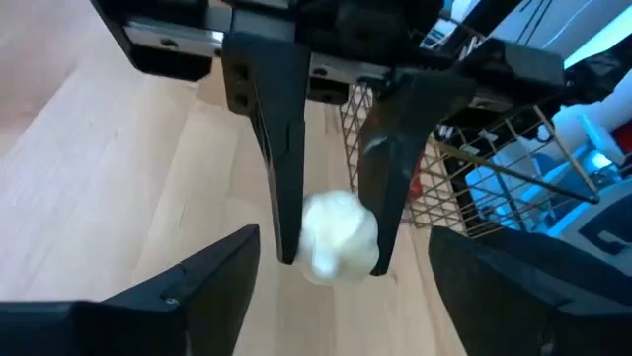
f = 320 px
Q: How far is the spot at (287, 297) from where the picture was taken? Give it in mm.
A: Estimated at 230 millimeters.
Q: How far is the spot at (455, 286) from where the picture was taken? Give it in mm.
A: Estimated at 94 millimeters.
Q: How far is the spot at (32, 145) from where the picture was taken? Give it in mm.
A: Estimated at 210 millimeters.
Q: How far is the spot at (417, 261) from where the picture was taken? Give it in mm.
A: Estimated at 306 millimeters.
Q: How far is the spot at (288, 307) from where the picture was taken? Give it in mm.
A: Estimated at 226 millimeters.
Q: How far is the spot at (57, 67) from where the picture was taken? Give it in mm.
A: Estimated at 249 millimeters.
